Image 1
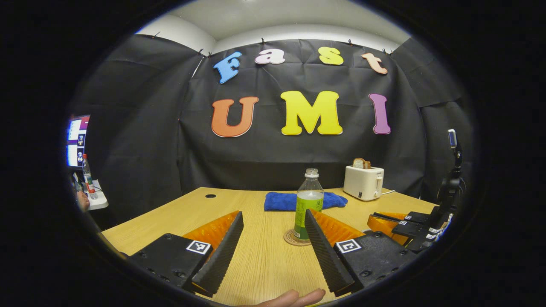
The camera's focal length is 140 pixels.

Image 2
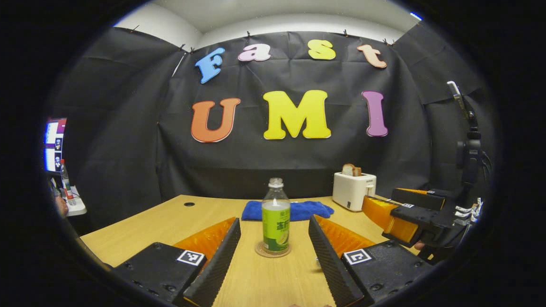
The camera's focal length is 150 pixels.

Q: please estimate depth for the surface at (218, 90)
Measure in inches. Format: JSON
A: {"estimate_in": 30.1}
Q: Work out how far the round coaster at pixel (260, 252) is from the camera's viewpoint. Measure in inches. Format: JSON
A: {"estimate_in": 10.9}
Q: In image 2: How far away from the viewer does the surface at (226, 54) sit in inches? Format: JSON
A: {"estimate_in": 30.5}
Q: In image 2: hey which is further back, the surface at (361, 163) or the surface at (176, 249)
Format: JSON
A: {"estimate": "surface at (361, 163)"}
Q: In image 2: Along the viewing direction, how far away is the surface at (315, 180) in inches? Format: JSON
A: {"estimate_in": 27.6}
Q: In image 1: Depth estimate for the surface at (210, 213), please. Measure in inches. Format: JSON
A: {"estimate_in": 15.4}
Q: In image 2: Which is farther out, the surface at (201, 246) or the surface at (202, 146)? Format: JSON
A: {"estimate": "surface at (202, 146)"}
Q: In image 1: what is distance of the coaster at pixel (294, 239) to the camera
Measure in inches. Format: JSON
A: {"estimate_in": 10.4}
